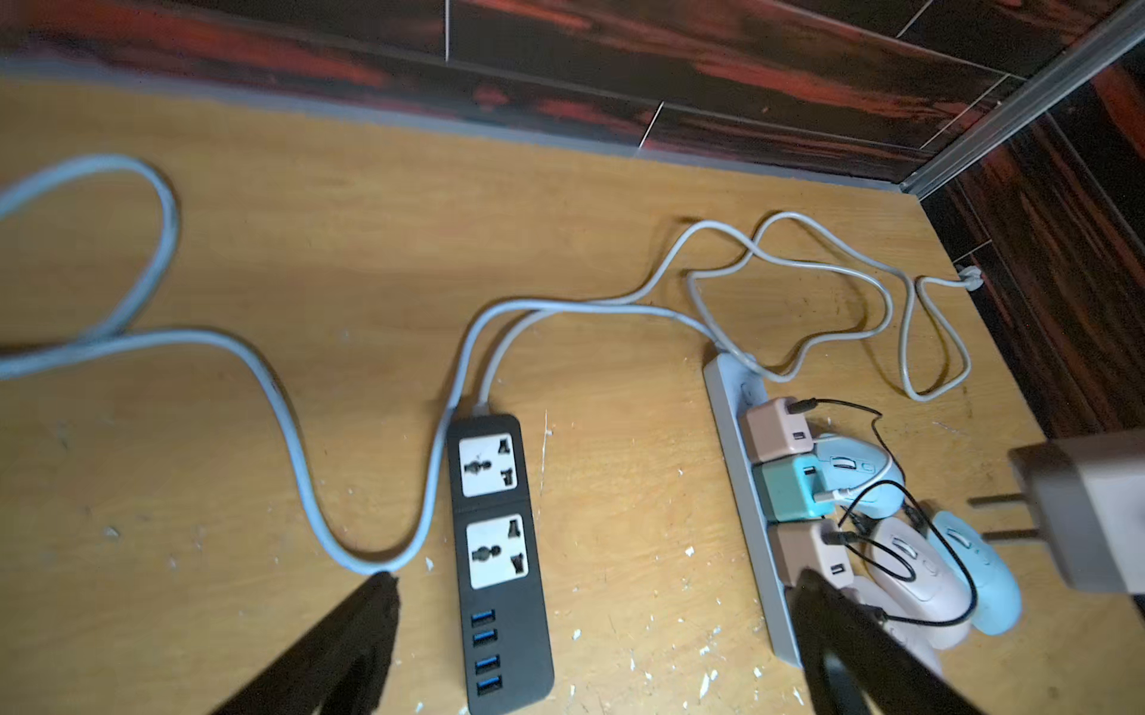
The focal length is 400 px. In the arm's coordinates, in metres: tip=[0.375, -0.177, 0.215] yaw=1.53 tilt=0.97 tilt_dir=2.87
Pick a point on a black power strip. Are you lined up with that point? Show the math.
Black power strip: pixel (498, 557)
Going straight down, the gripper lands at: (497, 581)
Offset right in the picture ~ -0.001 m
Offset up in the picture ~ 0.012 m
Picture right, in the arm's axes = (cos(yaw), sin(yaw)) = (cos(1.53), sin(1.53)) = (0.041, 0.999)
Picture up, in the arm's axes = (-sin(yaw), cos(yaw)) = (-0.999, 0.041)
Move = offset right * picture right + offset up * picture up = -0.001 * (0.041, 0.999) + 0.012 * (-0.999, 0.041) = (-0.012, -0.001) m
Target = tip + move = (0.375, -0.177) + (-0.012, -0.001) = (0.363, -0.178) m
Distance to move = sqrt((-0.012)**2 + (-0.001)**2) = 0.012 m
Lined up (within 0.02 m)? 0.012 < 0.02, so yes
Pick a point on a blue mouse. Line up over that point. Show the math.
Blue mouse: pixel (857, 478)
Going straight down, the gripper lands at: (497, 581)
Offset right in the picture ~ 0.294 m
Offset up in the picture ~ 0.072 m
Picture right, in the arm's axes = (cos(yaw), sin(yaw)) = (cos(1.53), sin(1.53)) = (0.041, 0.999)
Picture up, in the arm's axes = (-sin(yaw), cos(yaw)) = (-0.999, 0.041)
Move = offset right * picture right + offset up * picture up = 0.294 * (0.041, 0.999) + 0.072 * (-0.999, 0.041) = (-0.060, 0.297) m
Target = tip + move = (0.375, -0.177) + (-0.060, 0.297) = (0.315, 0.120) m
Distance to move = sqrt((-0.060)**2 + 0.297**2) = 0.303 m
Lined up before moving (within 0.02 m)? 0.303 >= 0.02, so no
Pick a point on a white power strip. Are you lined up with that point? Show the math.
White power strip: pixel (734, 470)
Going straight down, the gripper lands at: (497, 581)
Offset right in the picture ~ 0.189 m
Offset up in the picture ~ 0.076 m
Picture right, in the arm's axes = (cos(yaw), sin(yaw)) = (cos(1.53), sin(1.53)) = (0.041, 0.999)
Picture up, in the arm's axes = (-sin(yaw), cos(yaw)) = (-0.999, 0.041)
Move = offset right * picture right + offset up * picture up = 0.189 * (0.041, 0.999) + 0.076 * (-0.999, 0.041) = (-0.068, 0.192) m
Target = tip + move = (0.375, -0.177) + (-0.068, 0.192) = (0.307, 0.015) m
Distance to move = sqrt((-0.068)**2 + 0.192**2) = 0.204 m
Lined up (within 0.02 m)? 0.204 >= 0.02, so no
